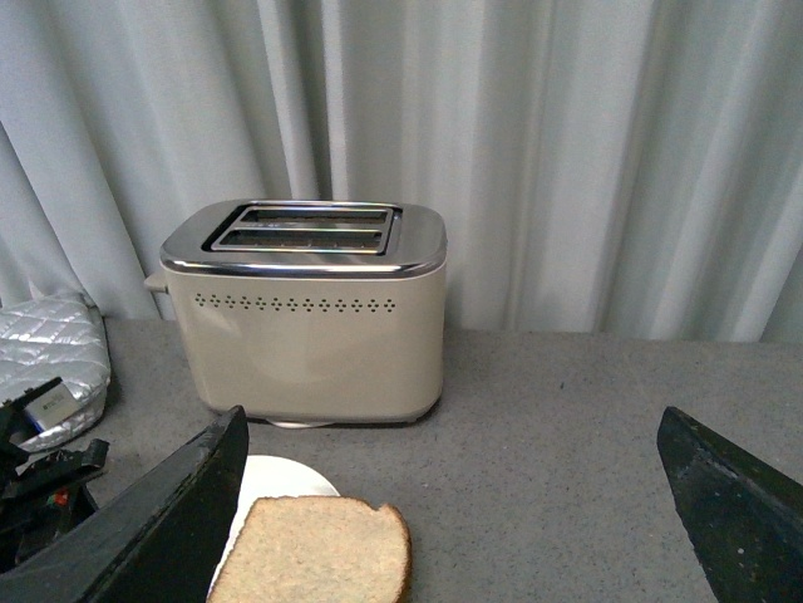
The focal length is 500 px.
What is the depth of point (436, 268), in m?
0.411
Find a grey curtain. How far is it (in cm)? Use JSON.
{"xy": [565, 151], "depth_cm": 54.8}
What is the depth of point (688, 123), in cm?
53.1
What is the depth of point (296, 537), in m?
0.365
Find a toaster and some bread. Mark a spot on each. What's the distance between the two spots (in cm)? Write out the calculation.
Toaster: at (306, 307), depth ~ 41.2 cm
Bread: at (314, 553), depth ~ 35.1 cm
Gap across the image ~ 17.5 cm
Depth gap = 41.2 - 35.1 = 6.1 cm
Distance = sqrt(gap across the image**2 + depth gap**2) = sqrt(17.5**2 + 6.1**2) = 18.5 cm
